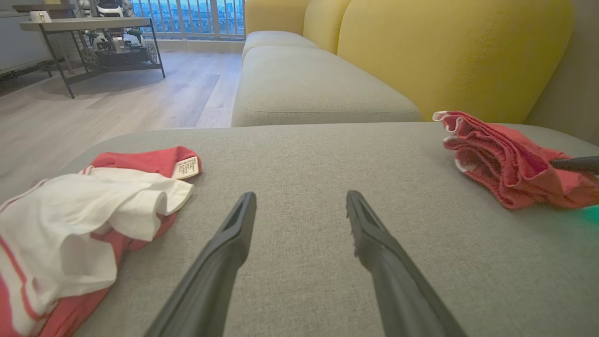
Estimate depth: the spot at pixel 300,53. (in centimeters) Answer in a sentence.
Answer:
The estimated depth of the spot at pixel 300,53 from the camera is 116.3 cm.
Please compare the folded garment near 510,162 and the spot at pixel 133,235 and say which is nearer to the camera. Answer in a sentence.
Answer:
Of the folded garment near 510,162 and the spot at pixel 133,235, the shallower in depth is the spot at pixel 133,235.
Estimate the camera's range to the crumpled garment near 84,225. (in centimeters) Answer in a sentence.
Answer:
The depth at the crumpled garment near 84,225 is 15.1 cm.
